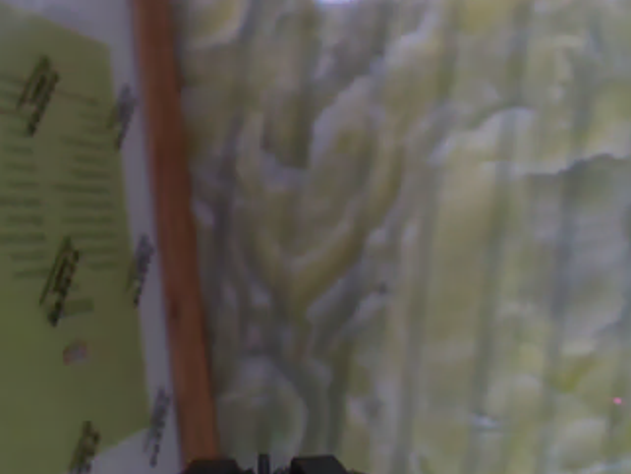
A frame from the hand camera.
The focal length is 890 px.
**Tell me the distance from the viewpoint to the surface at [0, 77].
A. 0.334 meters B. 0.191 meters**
A. 0.334 meters

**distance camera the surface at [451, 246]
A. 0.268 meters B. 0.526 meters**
B. 0.526 meters

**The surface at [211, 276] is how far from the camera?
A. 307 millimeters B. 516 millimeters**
B. 516 millimeters

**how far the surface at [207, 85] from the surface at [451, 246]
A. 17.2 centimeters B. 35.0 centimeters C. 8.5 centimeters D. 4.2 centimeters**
A. 17.2 centimeters

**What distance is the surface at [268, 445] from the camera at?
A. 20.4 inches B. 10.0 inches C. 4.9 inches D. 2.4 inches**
A. 20.4 inches

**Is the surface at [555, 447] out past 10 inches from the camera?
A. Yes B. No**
A. Yes

